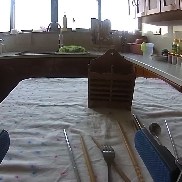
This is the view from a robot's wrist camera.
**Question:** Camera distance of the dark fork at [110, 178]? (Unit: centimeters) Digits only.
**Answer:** 21.4

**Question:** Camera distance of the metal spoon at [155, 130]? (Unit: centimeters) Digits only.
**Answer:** 32.5

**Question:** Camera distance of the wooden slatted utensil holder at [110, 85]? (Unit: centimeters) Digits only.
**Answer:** 44.7

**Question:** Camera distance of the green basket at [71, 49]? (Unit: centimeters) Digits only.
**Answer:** 156.3

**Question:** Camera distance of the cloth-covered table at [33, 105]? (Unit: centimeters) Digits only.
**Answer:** 48.6

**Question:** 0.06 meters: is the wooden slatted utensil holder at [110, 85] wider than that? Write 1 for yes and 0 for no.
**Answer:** 1

